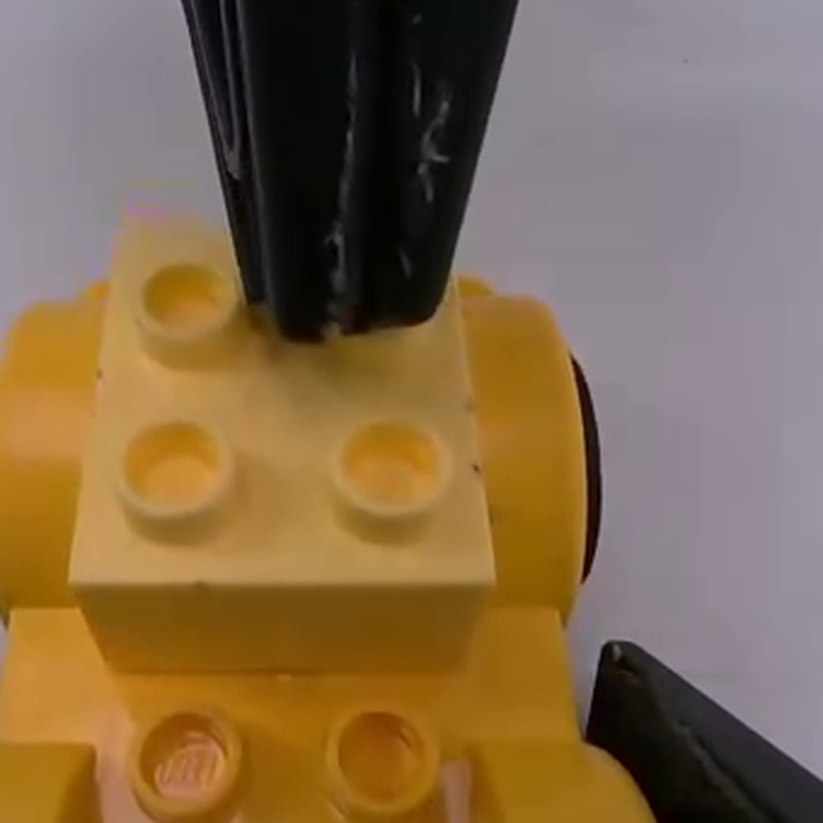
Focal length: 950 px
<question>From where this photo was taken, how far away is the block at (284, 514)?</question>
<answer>0.07 meters.</answer>
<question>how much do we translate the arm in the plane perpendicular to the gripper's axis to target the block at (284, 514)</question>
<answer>Left 0.00 meters, up 0.03 meters.</answer>
